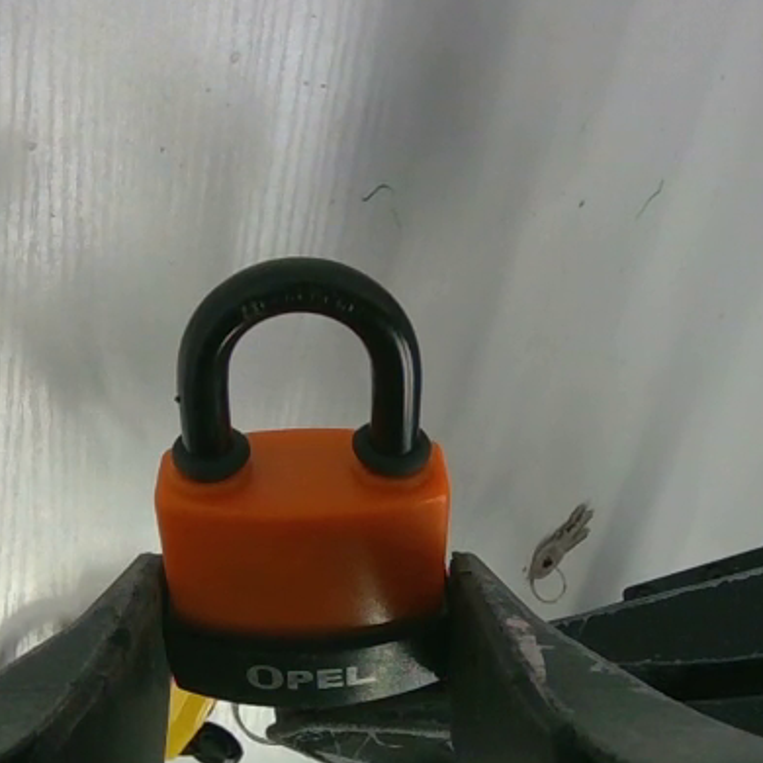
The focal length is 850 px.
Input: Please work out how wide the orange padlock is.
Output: To grasp the orange padlock, the gripper must open about 0.040 m.
